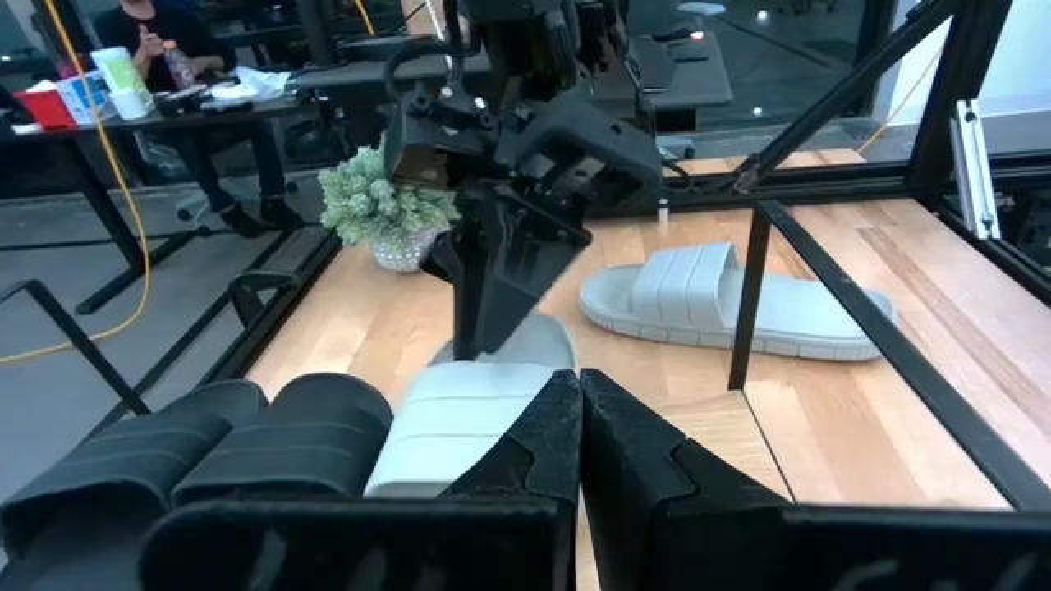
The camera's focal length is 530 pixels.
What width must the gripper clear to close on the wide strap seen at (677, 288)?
7.3 cm
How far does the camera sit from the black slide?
28.5 cm
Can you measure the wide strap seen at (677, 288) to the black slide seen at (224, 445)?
34.1 cm
